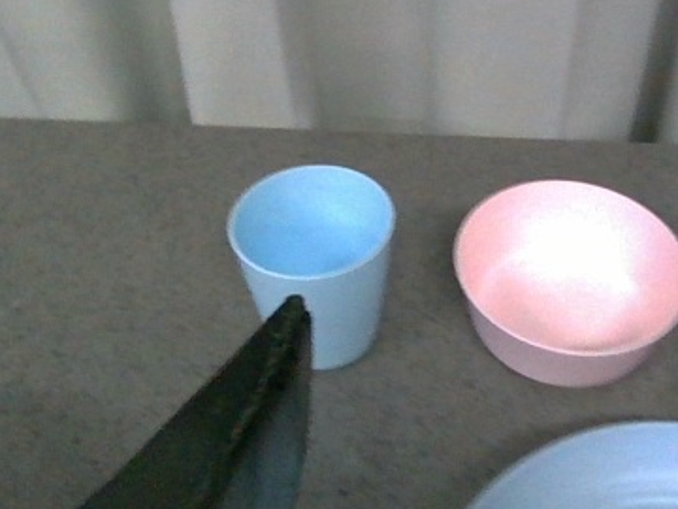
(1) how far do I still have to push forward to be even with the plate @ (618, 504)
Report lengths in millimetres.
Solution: around 118 mm
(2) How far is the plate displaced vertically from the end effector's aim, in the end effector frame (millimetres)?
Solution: down 215 mm
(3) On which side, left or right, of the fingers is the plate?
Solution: right
